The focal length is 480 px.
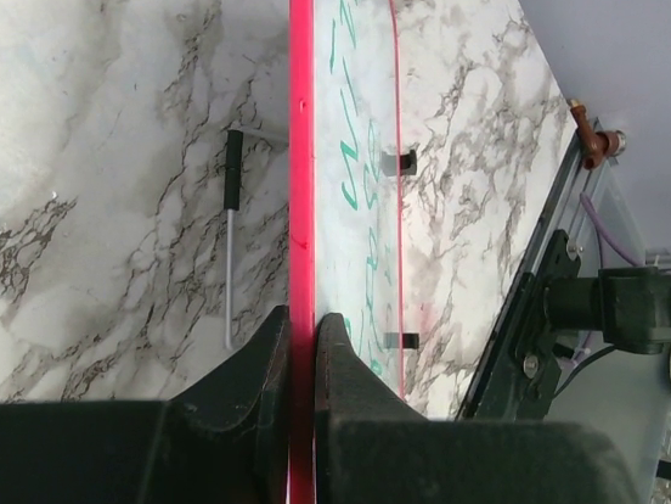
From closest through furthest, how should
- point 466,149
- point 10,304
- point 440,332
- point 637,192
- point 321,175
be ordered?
point 321,175, point 10,304, point 440,332, point 466,149, point 637,192

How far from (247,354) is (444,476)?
0.08 meters

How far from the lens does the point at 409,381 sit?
42.8 cm

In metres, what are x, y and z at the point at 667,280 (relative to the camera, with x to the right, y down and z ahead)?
(0.329, 0.028, 0.474)

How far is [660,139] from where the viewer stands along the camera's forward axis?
690 mm

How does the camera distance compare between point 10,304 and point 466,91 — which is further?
point 466,91

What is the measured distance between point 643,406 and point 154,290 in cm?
82.7

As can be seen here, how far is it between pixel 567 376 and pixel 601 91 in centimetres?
39.7

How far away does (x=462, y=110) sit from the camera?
1.674ft

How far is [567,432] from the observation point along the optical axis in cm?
3.4

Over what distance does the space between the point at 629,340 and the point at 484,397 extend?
0.511 feet

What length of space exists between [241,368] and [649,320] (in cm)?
50.0

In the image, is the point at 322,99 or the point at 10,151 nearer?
the point at 322,99

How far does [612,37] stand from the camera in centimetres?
61.9

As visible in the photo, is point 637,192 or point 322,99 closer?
point 322,99

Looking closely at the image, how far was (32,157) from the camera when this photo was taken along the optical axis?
0.25 meters

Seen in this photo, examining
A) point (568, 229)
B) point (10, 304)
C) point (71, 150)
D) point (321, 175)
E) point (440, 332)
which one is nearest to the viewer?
point (321, 175)

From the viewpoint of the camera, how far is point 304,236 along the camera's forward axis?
128 mm

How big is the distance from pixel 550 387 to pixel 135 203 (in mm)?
527

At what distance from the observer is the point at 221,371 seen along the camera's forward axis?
0.09 m

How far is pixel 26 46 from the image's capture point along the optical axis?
0.25 metres

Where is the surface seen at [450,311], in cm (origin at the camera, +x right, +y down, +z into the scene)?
(11.4, 5.9, 47.4)

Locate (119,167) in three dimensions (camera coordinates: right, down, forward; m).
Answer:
(-0.127, -0.050, 0.278)
